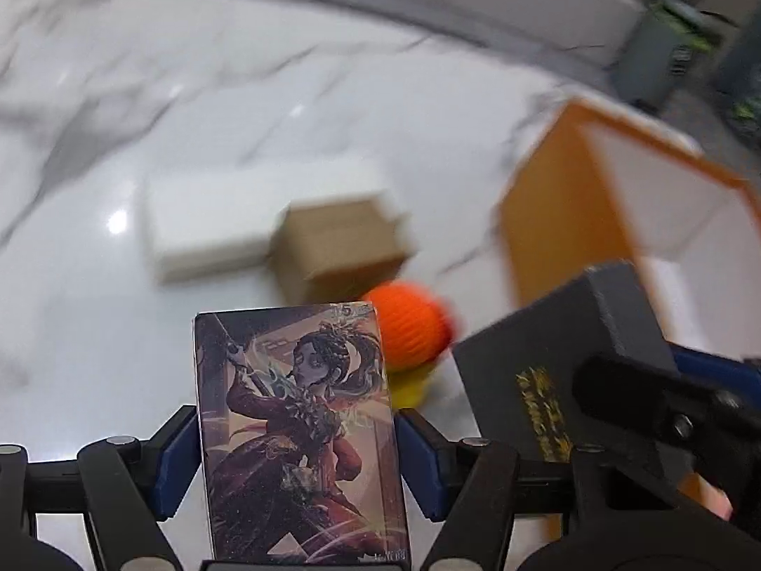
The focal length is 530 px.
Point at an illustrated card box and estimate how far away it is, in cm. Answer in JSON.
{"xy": [299, 435], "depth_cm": 12.8}
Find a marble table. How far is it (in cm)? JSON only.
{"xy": [22, 258], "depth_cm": 28.7}
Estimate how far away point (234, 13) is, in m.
0.482
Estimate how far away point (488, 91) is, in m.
0.504
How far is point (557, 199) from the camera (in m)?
0.307
